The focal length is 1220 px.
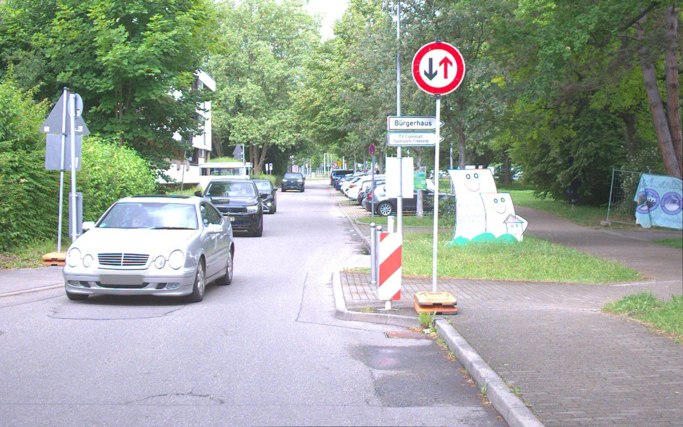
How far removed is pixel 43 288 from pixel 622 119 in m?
32.2

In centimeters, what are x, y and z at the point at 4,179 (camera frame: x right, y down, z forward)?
(-562, -49, 2046)

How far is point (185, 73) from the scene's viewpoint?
3620cm

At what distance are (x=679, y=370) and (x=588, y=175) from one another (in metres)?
42.4

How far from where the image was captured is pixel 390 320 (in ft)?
43.6

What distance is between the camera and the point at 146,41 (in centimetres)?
3582

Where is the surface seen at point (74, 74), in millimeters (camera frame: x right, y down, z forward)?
(-7659, -3884, 35296)

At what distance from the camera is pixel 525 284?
1940 cm

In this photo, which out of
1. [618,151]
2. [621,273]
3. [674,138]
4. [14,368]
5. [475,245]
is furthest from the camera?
[618,151]

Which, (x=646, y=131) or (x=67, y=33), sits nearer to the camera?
(x=67, y=33)

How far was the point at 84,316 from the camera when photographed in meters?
13.9

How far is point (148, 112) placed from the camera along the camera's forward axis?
38089mm

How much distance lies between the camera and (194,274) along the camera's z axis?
1538 cm

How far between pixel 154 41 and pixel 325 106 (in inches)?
1324

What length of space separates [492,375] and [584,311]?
17.9 ft

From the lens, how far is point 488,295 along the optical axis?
1693 cm

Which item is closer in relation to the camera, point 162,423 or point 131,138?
point 162,423

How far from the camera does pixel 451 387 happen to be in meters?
9.32

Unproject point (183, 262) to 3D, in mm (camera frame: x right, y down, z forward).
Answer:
(-1977, 672, 15473)

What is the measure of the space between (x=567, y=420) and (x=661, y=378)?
1.68 metres

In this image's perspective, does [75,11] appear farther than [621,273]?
Yes

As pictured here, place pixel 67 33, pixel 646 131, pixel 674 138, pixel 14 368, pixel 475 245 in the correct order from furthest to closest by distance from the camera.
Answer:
pixel 646 131, pixel 674 138, pixel 67 33, pixel 475 245, pixel 14 368

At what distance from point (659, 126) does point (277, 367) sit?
3723 centimetres
